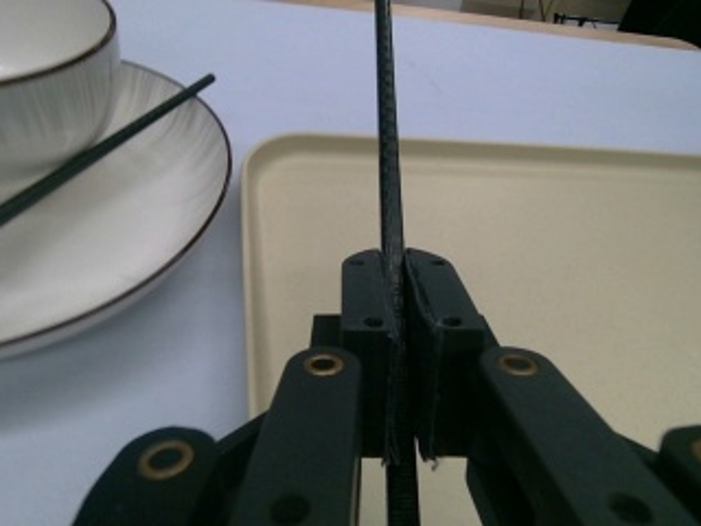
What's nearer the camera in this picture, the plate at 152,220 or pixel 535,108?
The nearer one is the plate at 152,220.
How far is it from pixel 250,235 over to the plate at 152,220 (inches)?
I get 1.6in.
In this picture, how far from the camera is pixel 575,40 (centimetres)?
Maybe 47.1cm.
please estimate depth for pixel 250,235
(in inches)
Roughly 7.9in from the viewpoint.
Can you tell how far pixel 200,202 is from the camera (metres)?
That's 0.196m.
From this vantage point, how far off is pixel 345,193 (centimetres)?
The camera is 24.1cm from pixel 345,193.
